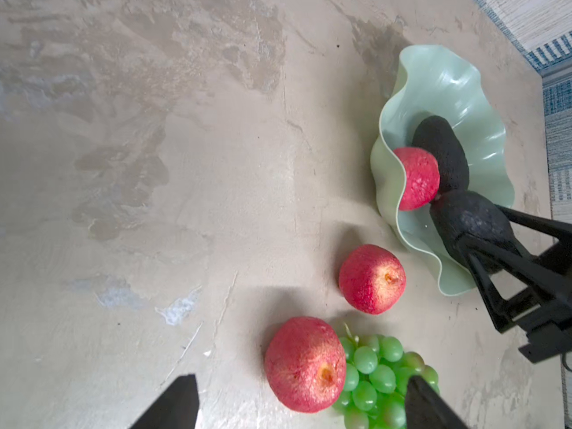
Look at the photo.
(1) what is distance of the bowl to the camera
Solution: 31.7 centimeters or so.
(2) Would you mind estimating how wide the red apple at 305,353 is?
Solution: roughly 5.5 centimeters
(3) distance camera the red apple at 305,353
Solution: Roughly 18.6 centimeters from the viewpoint.
